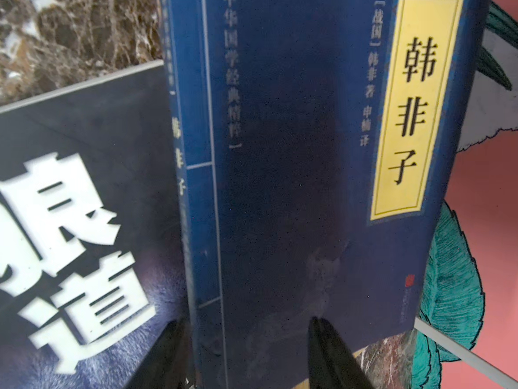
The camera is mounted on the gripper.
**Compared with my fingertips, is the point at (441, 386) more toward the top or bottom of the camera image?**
The point at (441, 386) is closer to the bottom edge than the fingertips.

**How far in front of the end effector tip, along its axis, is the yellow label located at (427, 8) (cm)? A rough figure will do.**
About 7 cm, forward only.

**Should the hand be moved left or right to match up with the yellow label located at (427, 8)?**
Right for the yellow label located at (427, 8).

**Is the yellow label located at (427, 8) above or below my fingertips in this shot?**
In the shot, the yellow label located at (427, 8) is above the fingertips.

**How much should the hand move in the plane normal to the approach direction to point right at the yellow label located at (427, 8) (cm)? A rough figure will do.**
Move 7 cm to the right and 9 cm up.

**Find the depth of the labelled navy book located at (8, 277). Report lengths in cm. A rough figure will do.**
It's about 11 cm away.

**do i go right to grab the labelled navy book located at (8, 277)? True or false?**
False.

